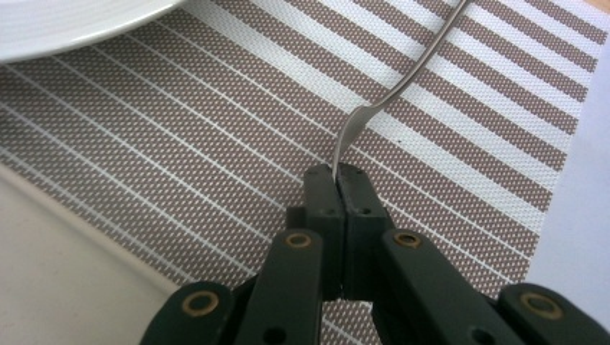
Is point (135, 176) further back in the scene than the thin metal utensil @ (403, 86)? no
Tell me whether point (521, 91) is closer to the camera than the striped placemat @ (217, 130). no
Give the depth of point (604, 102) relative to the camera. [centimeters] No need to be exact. approx. 16 centimeters
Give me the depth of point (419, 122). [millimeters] approx. 138 millimeters
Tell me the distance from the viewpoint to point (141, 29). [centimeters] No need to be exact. approx. 13 centimeters
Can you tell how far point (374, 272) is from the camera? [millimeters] approx. 78 millimeters
